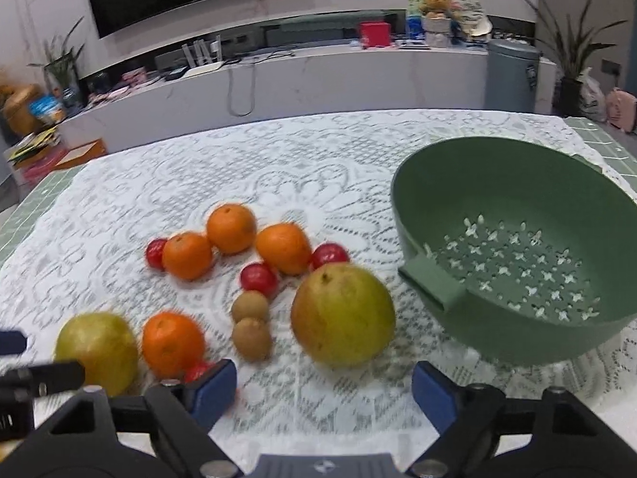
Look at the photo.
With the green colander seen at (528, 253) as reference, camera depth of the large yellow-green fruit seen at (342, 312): closer.
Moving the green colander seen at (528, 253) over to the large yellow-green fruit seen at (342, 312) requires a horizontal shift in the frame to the left.
